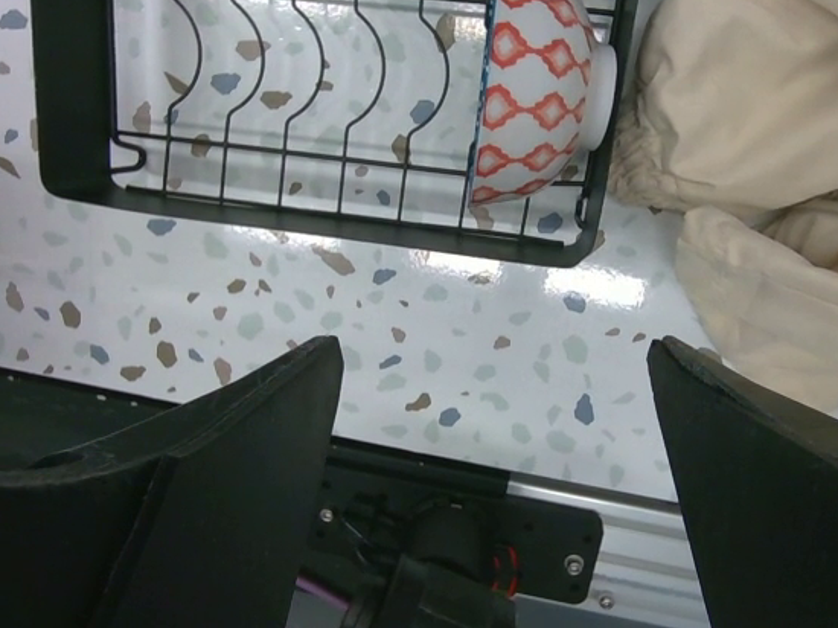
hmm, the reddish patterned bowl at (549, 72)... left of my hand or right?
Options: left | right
right
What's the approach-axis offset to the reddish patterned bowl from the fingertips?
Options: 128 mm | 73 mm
128 mm
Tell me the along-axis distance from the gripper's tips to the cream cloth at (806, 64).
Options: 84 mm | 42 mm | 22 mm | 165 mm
165 mm
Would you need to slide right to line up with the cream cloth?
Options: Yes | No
Yes
